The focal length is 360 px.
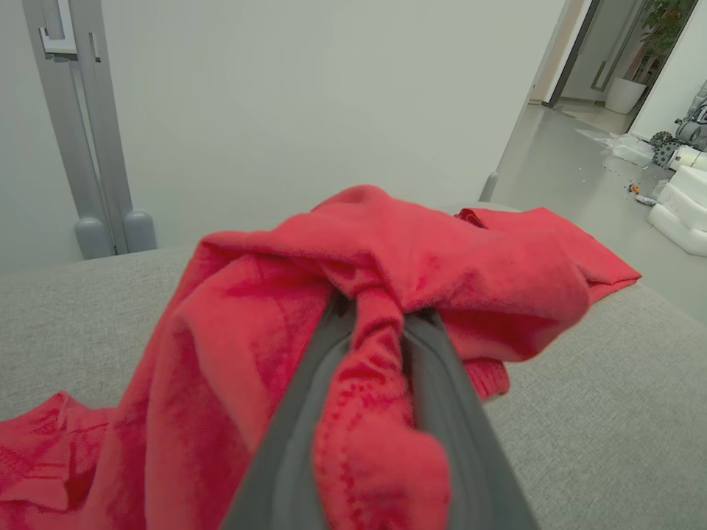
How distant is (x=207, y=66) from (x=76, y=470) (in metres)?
0.54

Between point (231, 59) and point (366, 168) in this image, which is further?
point (366, 168)

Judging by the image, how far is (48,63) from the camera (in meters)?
0.44

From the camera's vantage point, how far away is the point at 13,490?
15.9cm

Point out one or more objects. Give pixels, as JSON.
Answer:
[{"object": "red garment", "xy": [369, 294]}]

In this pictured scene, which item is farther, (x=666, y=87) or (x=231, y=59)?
(x=666, y=87)

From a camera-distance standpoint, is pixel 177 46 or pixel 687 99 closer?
pixel 177 46

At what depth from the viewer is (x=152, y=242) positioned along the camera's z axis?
0.65 meters

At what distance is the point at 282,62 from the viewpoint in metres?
0.58

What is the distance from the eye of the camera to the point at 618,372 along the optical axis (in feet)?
1.08

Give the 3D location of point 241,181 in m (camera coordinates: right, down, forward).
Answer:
(-0.207, -0.156, 0.670)

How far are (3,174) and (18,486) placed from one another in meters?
0.50

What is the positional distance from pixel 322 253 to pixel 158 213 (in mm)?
637

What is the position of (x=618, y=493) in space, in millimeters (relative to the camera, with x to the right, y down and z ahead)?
(181, 157, 235)

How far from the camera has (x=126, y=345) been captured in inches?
9.91

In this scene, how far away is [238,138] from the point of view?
619mm

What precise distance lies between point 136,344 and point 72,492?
0.10 metres

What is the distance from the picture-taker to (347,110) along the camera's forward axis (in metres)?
0.69
